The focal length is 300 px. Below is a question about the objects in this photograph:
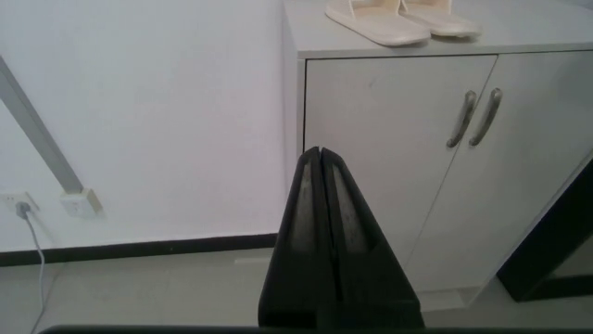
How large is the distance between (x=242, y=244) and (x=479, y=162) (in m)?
0.597

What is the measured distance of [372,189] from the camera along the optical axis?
1.432 ft

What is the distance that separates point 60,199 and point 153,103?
30.7cm

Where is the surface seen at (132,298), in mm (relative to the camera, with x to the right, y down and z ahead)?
(-393, 307, 727)

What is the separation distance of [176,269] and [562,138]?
2.699 ft

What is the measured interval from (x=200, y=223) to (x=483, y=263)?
62.9 centimetres

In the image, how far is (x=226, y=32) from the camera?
50.3cm

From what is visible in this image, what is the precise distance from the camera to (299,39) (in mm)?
322

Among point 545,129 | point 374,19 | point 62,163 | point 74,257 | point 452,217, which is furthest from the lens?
point 74,257

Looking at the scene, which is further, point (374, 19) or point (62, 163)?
point (62, 163)

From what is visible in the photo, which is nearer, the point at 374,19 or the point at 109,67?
the point at 374,19

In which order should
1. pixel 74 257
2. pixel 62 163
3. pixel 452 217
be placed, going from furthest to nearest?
1. pixel 74 257
2. pixel 62 163
3. pixel 452 217

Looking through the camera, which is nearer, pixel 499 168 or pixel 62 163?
pixel 499 168

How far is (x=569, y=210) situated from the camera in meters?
0.585

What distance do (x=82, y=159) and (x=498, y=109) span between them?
723 mm

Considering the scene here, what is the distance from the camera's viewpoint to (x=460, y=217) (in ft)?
1.629

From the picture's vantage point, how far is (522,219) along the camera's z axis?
0.515 m

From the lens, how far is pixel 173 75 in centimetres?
53.4

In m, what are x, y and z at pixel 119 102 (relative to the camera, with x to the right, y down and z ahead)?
(-0.320, -0.124, 0.550)

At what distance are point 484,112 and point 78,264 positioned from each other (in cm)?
94.5

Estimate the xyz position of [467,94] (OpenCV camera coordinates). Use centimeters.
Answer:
(20.3, -9.0, 35.5)

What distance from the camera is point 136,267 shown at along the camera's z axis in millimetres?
779

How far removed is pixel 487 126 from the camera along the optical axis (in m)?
0.370
